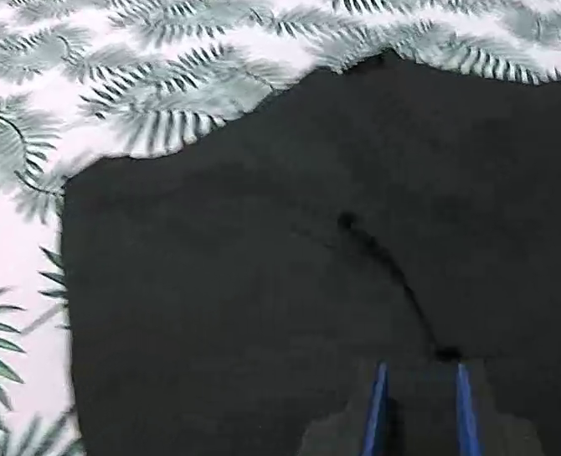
distance camera to the spot at column 141, row 191 (cm): 28.4
the spot at column 189, row 86 distance to camera (cm): 41.4
the spot at column 328, row 183 camera range (cm): 25.5
farther target (the spot at column 82, row 285, the spot at column 395, row 127): spot at column 395, row 127
the spot at column 263, row 63 depth from viewpoint (cm): 43.7
distance between the spot at column 172, row 228 and the spot at column 189, row 86 (cm): 19.8
the spot at column 172, row 228 distance from lens (cm): 25.4
